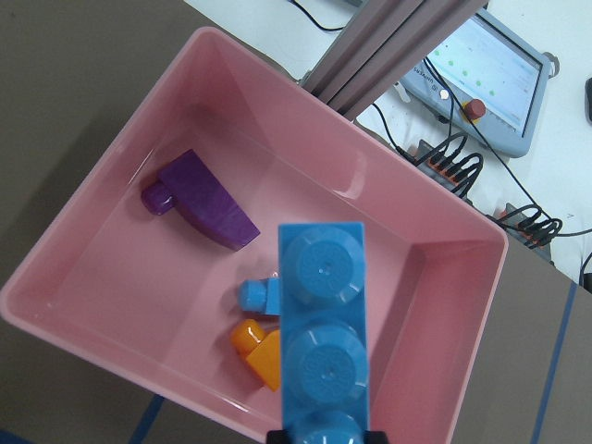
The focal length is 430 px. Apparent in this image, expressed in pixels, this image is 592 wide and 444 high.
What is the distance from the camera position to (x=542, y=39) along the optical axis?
836mm

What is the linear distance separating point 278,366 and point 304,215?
148 millimetres

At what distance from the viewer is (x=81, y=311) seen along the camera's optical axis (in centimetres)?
33.7

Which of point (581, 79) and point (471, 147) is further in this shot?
point (581, 79)

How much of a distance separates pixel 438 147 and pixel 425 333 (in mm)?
315

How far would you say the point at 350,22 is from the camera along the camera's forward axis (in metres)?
0.316

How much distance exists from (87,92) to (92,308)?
188 millimetres

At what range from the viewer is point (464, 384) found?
33.3 cm

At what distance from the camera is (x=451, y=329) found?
37.5 centimetres

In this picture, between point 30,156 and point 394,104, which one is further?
point 394,104

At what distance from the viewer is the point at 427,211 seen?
1.286ft

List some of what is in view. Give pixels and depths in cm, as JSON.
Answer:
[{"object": "metal post", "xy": [389, 46], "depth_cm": 31.3}]

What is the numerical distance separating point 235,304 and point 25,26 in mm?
303

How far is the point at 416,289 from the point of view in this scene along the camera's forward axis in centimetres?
45.2

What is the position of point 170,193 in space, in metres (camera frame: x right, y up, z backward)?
(-0.103, 0.025, -0.353)

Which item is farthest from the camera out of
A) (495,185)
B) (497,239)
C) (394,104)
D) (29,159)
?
(495,185)

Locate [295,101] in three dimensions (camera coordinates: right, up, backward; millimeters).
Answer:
(-1, 97, -338)

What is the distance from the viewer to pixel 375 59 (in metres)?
0.329
